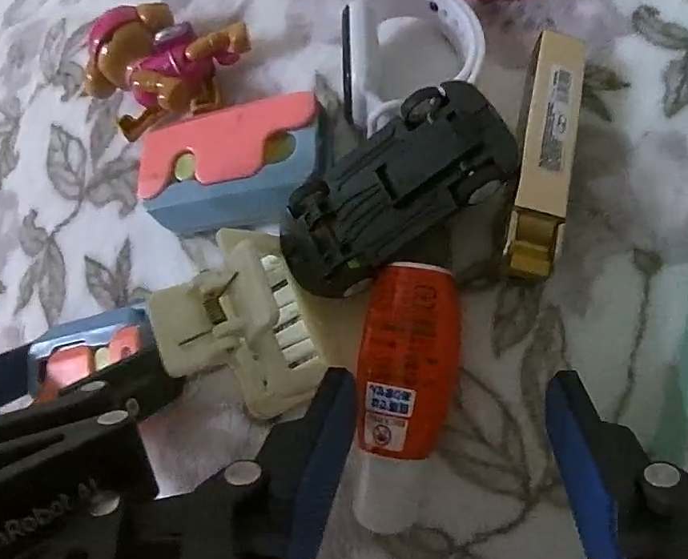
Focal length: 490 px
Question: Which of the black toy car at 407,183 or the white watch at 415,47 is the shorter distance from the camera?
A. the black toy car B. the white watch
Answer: A

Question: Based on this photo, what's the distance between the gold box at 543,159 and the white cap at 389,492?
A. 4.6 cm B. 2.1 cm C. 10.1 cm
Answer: C

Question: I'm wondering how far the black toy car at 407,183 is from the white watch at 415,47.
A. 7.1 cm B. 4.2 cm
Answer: A

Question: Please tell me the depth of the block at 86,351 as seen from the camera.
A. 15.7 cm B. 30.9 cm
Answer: A

